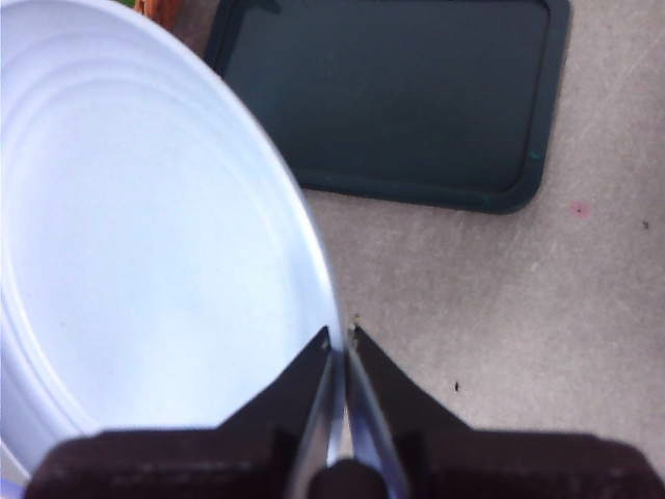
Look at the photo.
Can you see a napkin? no
What's the camera depth reading for the blue plate @ (145, 229)? (in cm)
Answer 'N/A' if you can't see it. about 17.3 cm
Quick one: how much further out is the spot at pixel (346, 202) than the spot at pixel (48, 273)? (in cm) about 13.8 cm
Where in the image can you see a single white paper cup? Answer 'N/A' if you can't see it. N/A
